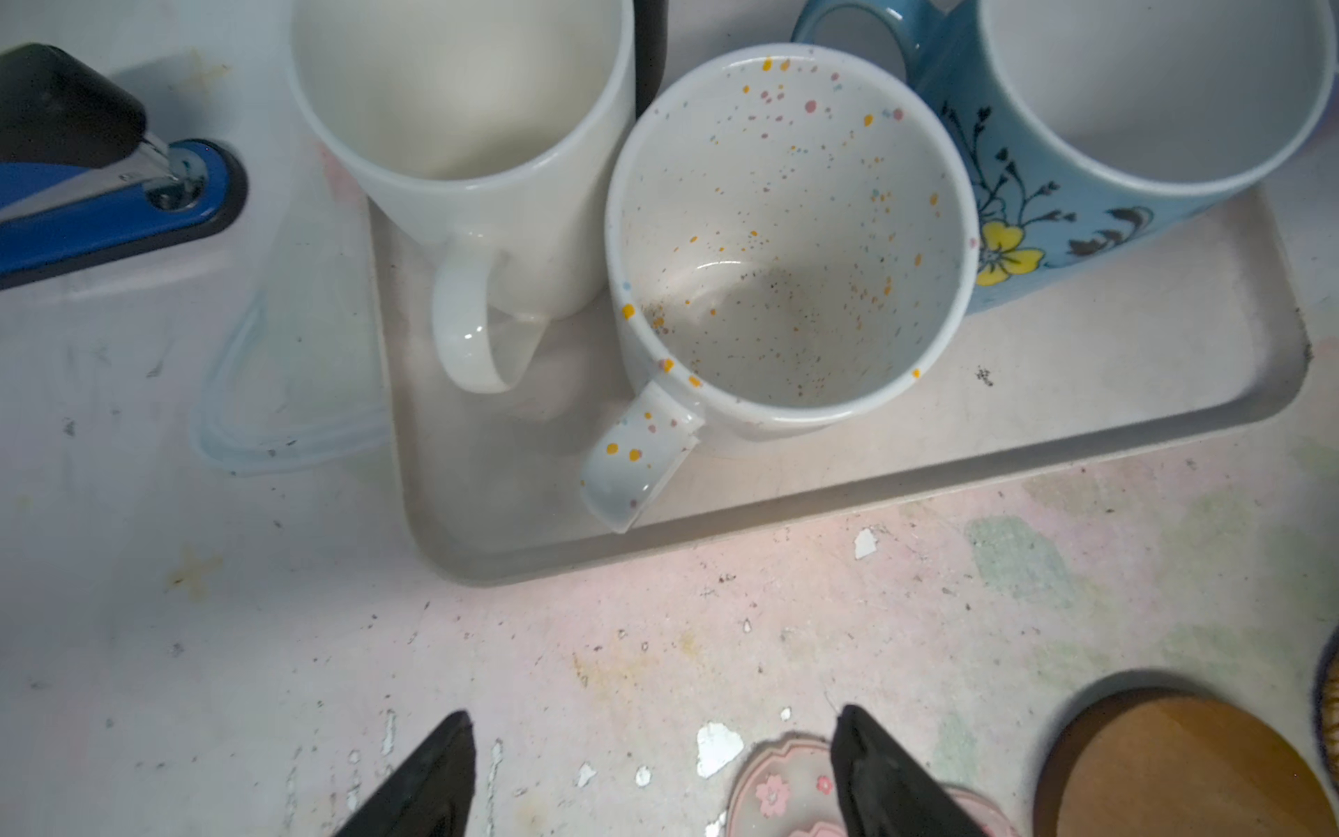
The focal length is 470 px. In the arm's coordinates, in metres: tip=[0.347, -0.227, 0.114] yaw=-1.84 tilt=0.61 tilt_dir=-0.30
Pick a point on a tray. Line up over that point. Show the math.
Tray: at (1151, 353)
Spot straight below the gripper: (643, 620)
Gap right in the image ≈ 0.226 m
Gap up in the image ≈ 0.108 m
Image right, in the arm's axes = (cos(yaw), sin(yaw)) = (cos(-1.84), sin(-1.84)) = (-0.266, -0.964)
Image up, in the arm's axes = (-sin(yaw), cos(yaw)) = (0.964, -0.266)
Move = gap right × image right + gap up × image up = 0.226 × (-0.266, -0.964) + 0.108 × (0.964, -0.266) = (0.044, -0.247) m
Target = tip + move = (0.347, -0.227) + (0.044, -0.247) = (0.391, -0.474) m
Length of the move = √(0.044² + (-0.247)²) = 0.251 m
Lined up already (within 0.02 m)? 0.251 ≥ 0.02, so no
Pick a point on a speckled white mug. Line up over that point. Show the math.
Speckled white mug: at (792, 207)
Spot straight below the gripper: (643, 620)
Gap right in the image ≈ 0.050 m
Gap up in the image ≈ 0.138 m
Image right, in the arm's axes = (cos(yaw), sin(yaw)) = (cos(-1.84), sin(-1.84)) = (-0.266, -0.964)
Image up, in the arm's axes = (-sin(yaw), cos(yaw)) = (0.964, -0.266)
Move = gap right × image right + gap up × image up = 0.050 × (-0.266, -0.964) + 0.138 × (0.964, -0.266) = (0.120, -0.085) m
Target = tip + move = (0.347, -0.227) + (0.120, -0.085) = (0.467, -0.312) m
Length of the move = √(0.120² + (-0.085)²) = 0.147 m
Lined up already (within 0.02 m)? 0.147 ≥ 0.02, so no
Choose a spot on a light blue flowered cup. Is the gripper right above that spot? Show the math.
Light blue flowered cup: at (1095, 71)
Spot straight below the gripper: (643, 620)
Gap right in the image ≈ 0.133 m
Gap up in the image ≈ 0.162 m
Image right, in the arm's axes = (cos(yaw), sin(yaw)) = (cos(-1.84), sin(-1.84)) = (-0.266, -0.964)
Image up, in the arm's axes = (-sin(yaw), cos(yaw)) = (0.964, -0.266)
Move = gap right × image right + gap up × image up = 0.133 × (-0.266, -0.964) + 0.162 × (0.964, -0.266) = (0.121, -0.171) m
Target = tip + move = (0.347, -0.227) + (0.121, -0.171) = (0.468, -0.398) m
Length of the move = √(0.121² + (-0.171)²) = 0.209 m
Lined up (within 0.02 m)? 0.209 ≥ 0.02, so no
